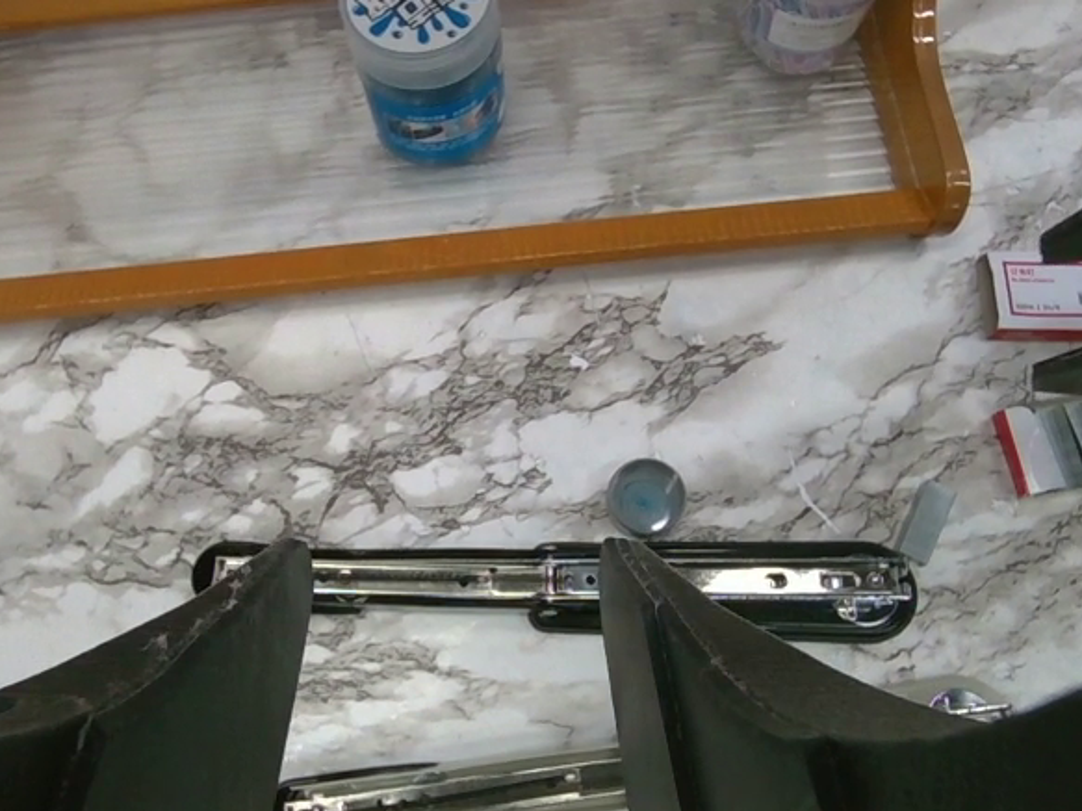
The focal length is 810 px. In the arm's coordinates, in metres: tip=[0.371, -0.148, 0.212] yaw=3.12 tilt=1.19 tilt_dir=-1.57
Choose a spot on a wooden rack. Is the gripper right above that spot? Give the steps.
Wooden rack: at (407, 257)
Going straight down, the gripper lands at: (497, 647)
Gap right in the picture ≈ -0.039 m
Gap up in the picture ≈ 0.169 m
Picture right, in the arm's axes = (cos(yaw), sin(yaw)) = (cos(3.12), sin(3.12)) = (-1.000, 0.022)
Picture up, in the arm's axes = (-sin(yaw), cos(yaw)) = (-0.022, -1.000)
Move = gap right * picture right + gap up * picture up = -0.039 * (-1.000, 0.022) + 0.169 * (-0.022, -1.000) = (0.035, -0.170) m
Target = tip + move = (0.371, -0.148) + (0.035, -0.170) = (0.406, -0.318) m
Length of the move = sqrt(0.035^2 + (-0.170)^2) = 0.174 m
Lined up (within 0.02 m)? 0.174 >= 0.02, so no
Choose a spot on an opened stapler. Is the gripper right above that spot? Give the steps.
Opened stapler: at (743, 587)
Going straight down, the gripper lands at: (497, 647)
Gap right in the picture ≈ 0.097 m
Gap up in the picture ≈ 0.020 m
Picture right, in the arm's axes = (cos(yaw), sin(yaw)) = (cos(3.12), sin(3.12)) = (-1.000, 0.022)
Picture up, in the arm's axes = (-sin(yaw), cos(yaw)) = (-0.022, -1.000)
Move = gap right * picture right + gap up * picture up = 0.097 * (-1.000, 0.022) + 0.020 * (-0.022, -1.000) = (-0.097, -0.018) m
Target = tip + move = (0.371, -0.148) + (-0.097, -0.018) = (0.274, -0.166) m
Length of the move = sqrt((-0.097)^2 + (-0.018)^2) = 0.099 m
Lined up (within 0.02 m)? 0.099 >= 0.02, so no
